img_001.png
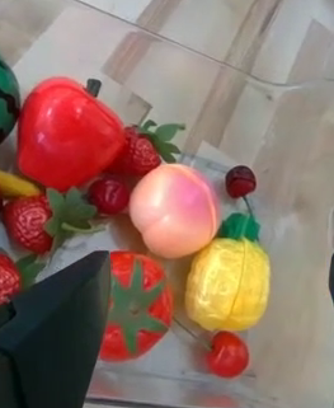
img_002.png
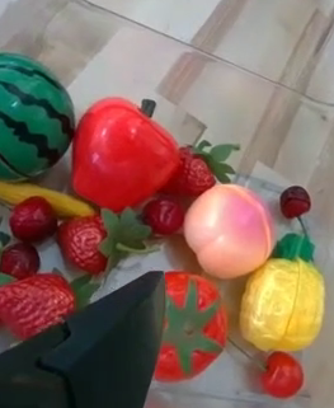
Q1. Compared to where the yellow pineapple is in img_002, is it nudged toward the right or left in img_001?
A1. left

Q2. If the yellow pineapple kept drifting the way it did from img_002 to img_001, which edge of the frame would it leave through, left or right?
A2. left

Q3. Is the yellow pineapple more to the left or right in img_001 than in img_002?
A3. left

